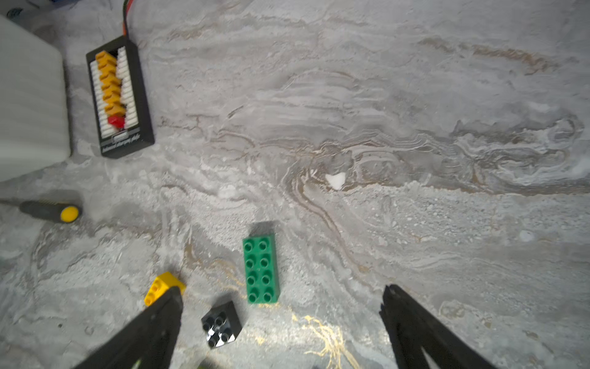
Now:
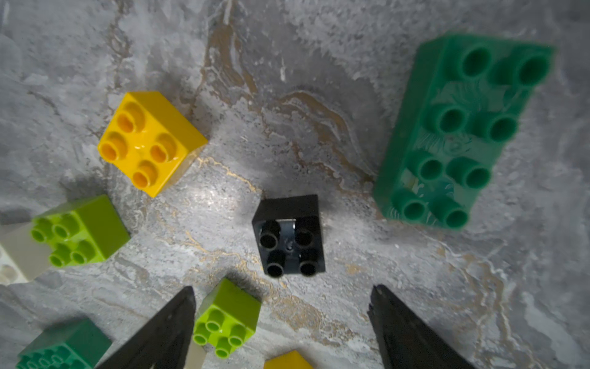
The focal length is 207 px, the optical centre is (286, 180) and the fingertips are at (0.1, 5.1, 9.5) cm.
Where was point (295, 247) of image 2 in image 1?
[219, 328]
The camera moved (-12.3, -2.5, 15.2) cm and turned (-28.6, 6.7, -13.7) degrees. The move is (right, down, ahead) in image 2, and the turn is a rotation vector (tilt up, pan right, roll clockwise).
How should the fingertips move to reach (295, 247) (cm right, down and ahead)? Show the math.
Same point in image 1: (219, 328)
Lens distortion: small
With the camera's turn undone = (219, 328) rotated by (28.6, -6.7, 13.7) degrees = (187, 190)
Parallax in x = 187 - 295 = -108 px
Pixels from centre = 187 - 286 = -99 px
Depth = (focal length * move right - pixels from centre * move ahead) / parallax = (207 * (-12.3) - (-99) * 15.2) / (-108) = (-2546.1 - (-1504.8)) / (-108) = -1041.3 / (-108) = 9.6 cm
Right of the camera: about 0.5 cm
Down from the camera: about 2.9 cm
From the fingertips = (right, down, depth) - fingertips = (0.5, 2.9, 9.6) - (0.1, 5.1, 9.5) = (0.4, -2.2, 0.1) cm
Would the fingertips close on that exact spot? no
